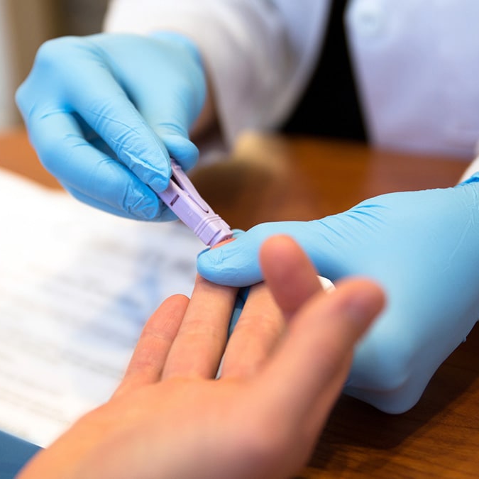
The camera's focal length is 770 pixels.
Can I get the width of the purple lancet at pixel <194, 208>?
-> 15 millimeters
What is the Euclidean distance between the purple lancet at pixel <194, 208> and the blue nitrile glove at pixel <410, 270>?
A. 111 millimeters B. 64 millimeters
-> A
